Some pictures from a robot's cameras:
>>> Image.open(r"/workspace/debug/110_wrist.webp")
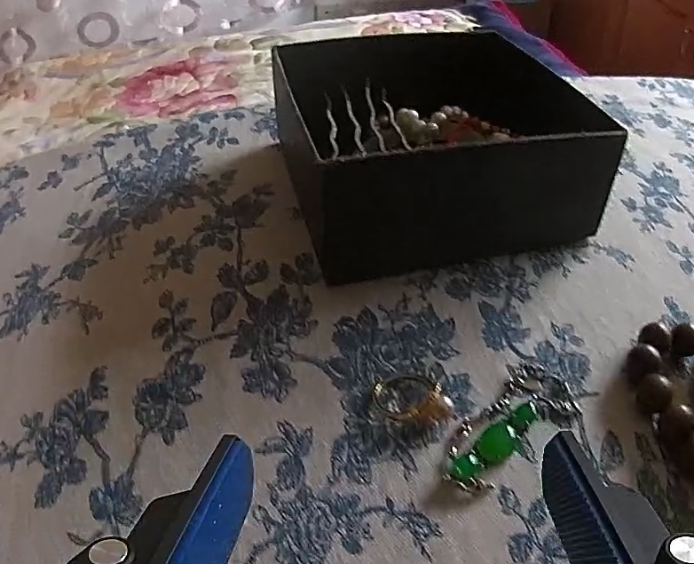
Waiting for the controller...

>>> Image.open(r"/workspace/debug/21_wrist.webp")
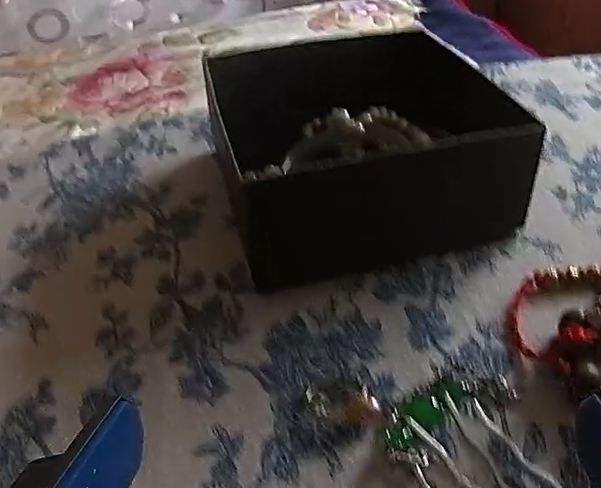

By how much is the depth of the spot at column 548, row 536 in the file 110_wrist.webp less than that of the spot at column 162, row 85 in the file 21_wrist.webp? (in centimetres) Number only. 95.1
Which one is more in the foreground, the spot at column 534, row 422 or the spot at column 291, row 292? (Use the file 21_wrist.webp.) spot at column 534, row 422
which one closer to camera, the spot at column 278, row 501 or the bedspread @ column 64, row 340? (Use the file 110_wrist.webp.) spot at column 278, row 501
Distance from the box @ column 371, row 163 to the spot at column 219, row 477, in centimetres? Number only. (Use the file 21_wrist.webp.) 12.0
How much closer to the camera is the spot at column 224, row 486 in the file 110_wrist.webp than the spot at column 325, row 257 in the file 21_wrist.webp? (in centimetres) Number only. 12.0
